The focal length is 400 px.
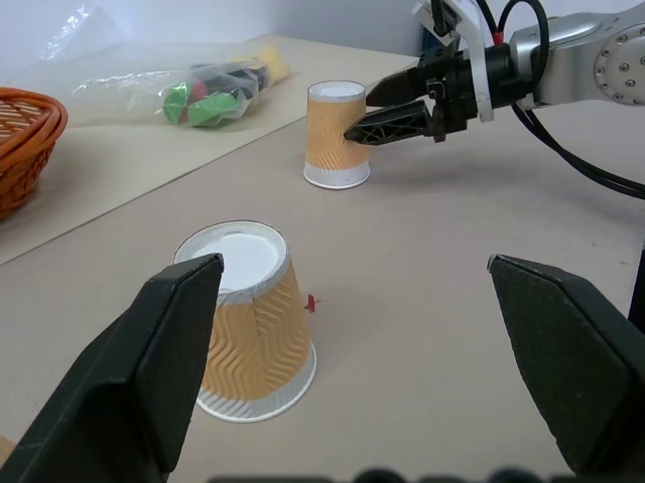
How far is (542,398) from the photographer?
0.265 feet

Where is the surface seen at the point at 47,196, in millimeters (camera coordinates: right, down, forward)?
(-255, -43, 367)

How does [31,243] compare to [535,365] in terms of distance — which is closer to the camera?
[535,365]

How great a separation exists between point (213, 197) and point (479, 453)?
28.5 cm

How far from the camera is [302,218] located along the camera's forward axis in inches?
13.16

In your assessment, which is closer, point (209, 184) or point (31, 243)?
point (31, 243)

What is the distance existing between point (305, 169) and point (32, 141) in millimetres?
227

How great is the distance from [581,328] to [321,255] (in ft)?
0.763

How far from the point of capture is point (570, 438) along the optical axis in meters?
0.072

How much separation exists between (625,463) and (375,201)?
0.984ft

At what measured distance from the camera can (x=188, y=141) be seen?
0.457 meters

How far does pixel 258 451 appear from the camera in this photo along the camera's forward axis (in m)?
0.187

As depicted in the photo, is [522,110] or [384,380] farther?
[522,110]

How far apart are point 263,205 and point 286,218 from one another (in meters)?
0.030

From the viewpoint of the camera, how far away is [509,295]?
92mm

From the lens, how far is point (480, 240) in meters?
0.306

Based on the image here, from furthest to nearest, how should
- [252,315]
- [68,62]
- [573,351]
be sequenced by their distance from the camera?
1. [68,62]
2. [252,315]
3. [573,351]

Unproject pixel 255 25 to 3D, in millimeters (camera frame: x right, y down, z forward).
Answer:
(-146, -478, 866)

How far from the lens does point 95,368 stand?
6.0cm

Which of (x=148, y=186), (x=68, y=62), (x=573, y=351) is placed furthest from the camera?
(x=68, y=62)

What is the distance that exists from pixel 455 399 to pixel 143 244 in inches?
9.69

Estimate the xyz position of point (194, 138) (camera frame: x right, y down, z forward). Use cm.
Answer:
(-14.9, -12.2, 46.2)

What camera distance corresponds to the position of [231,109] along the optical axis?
1.567ft
